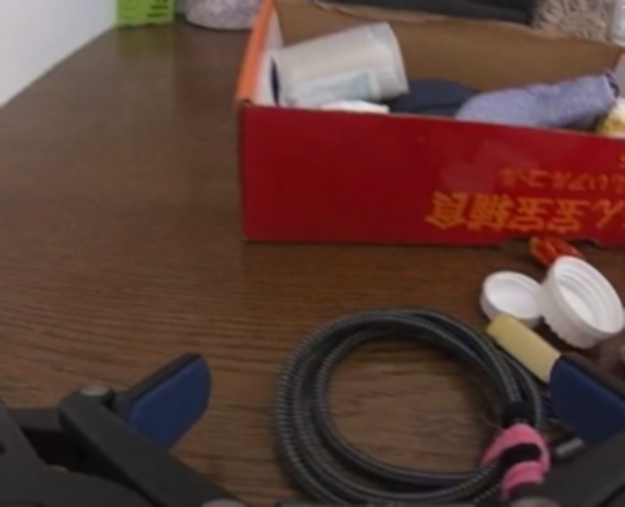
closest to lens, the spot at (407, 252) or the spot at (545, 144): spot at (545, 144)
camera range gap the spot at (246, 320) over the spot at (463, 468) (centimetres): 5.2
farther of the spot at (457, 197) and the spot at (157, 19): spot at (157, 19)
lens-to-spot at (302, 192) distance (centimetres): 24.0
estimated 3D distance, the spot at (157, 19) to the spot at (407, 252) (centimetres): 48.5
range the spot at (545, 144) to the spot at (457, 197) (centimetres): 4.8
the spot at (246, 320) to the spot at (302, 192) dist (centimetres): 6.3
